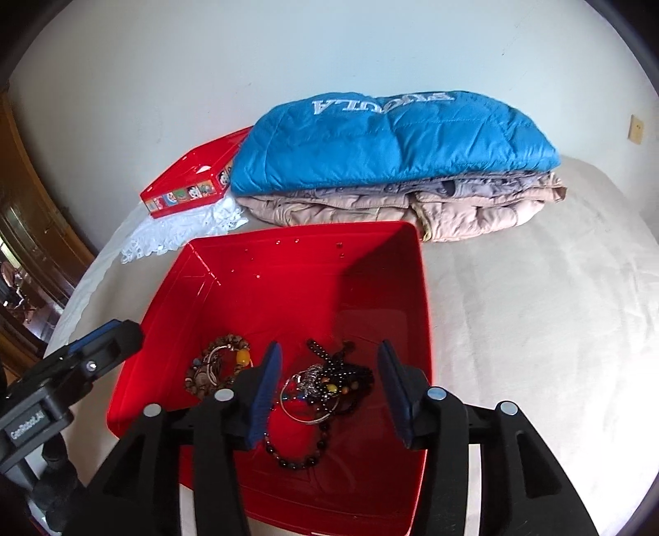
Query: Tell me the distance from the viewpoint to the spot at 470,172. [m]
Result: 0.254 m.
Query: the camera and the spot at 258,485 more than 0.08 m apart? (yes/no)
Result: Yes.
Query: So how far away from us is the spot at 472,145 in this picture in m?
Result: 0.227 m.
